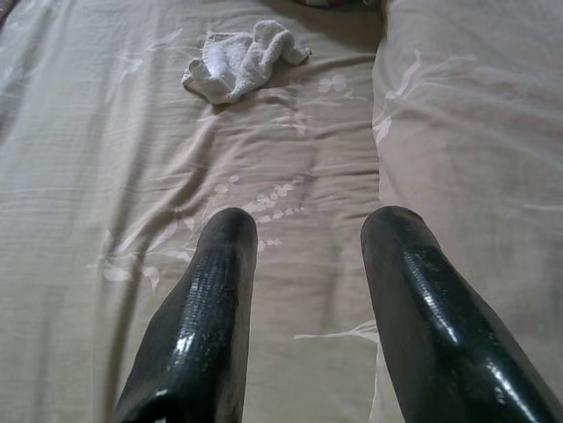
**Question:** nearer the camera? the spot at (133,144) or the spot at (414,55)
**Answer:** the spot at (414,55)

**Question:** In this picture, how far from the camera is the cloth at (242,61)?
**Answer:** 54.8 cm

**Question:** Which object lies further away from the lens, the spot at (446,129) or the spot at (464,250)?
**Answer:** the spot at (446,129)

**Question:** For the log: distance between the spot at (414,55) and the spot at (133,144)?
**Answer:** 38.0 cm

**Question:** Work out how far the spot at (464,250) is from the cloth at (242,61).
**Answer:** 43.6 cm

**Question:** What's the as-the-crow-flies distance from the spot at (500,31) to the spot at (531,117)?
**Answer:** 13.7 cm

